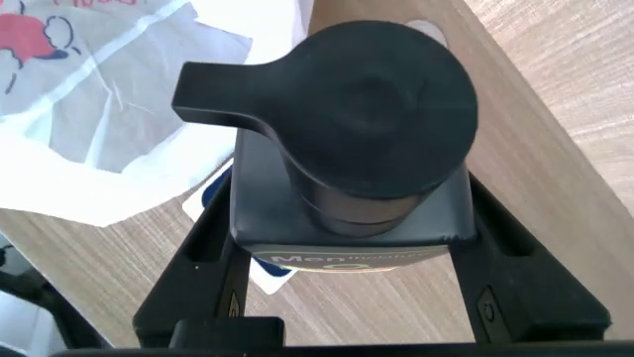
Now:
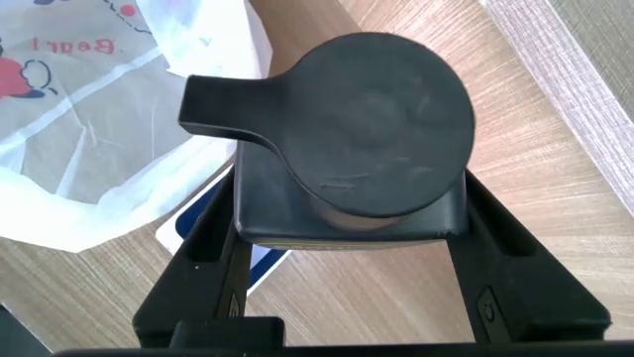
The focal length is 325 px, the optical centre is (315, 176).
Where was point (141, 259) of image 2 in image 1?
[173, 234]
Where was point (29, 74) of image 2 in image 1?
[51, 33]
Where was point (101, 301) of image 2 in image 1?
[136, 277]
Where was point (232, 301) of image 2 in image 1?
on the gripper
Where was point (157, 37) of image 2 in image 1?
out of view
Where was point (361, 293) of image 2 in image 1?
[420, 277]
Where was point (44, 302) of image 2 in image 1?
[81, 275]
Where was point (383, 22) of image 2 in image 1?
out of view
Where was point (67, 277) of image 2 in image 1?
[102, 250]
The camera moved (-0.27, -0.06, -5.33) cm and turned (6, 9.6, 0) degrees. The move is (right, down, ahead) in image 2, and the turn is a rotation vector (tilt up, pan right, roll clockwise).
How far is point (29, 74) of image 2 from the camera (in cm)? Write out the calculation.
In image 1: (51, 33)
Lens distortion: small
Without the rotation = (51, 33) rotated by (-6, -9.6, 0) degrees = (-39, 52)
Disparity in x = -39 − 29 = -68 px
Pixels from centre = -39 − 315 = -354 px
Depth = (focal length × move right − pixels from centre × move ahead) / disparity = (325 × (-0.27) − (-354) × (-5.33)) / (-68) = (-87.75 − 1886.82) / (-68) = -1974.57 / (-68) = 29.0 cm
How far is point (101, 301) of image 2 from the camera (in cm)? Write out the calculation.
In image 1: (136, 277)
Lens distortion: small
Without the rotation = (136, 277) rotated by (-6, -9.6, 0) degrees = (47, 331)
Disparity in x = 47 − 101 = -54 px
Pixels from centre = 47 − 315 = -268 px
Depth = (focal length × move right − pixels from centre × move ahead) / disparity = (325 × (-0.27) − (-268) × (-5.33)) / (-54) = (-87.75 − 1428.44) / (-54) = -1516.19 / (-54) = 28.1 cm
